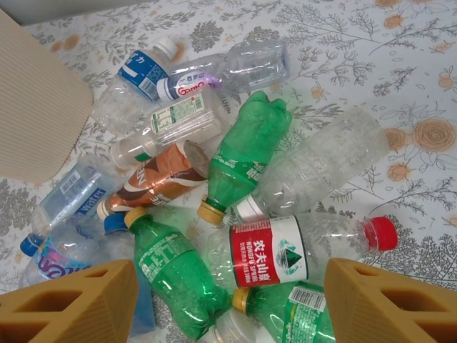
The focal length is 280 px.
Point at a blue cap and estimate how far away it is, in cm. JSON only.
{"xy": [29, 246], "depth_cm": 37.9}
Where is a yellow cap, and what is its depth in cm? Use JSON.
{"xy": [137, 212], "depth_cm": 34.3}
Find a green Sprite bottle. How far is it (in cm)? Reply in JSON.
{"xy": [290, 309], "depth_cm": 24.3}
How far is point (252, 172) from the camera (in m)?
0.305
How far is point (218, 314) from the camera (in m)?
0.277
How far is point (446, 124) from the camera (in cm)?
29.9
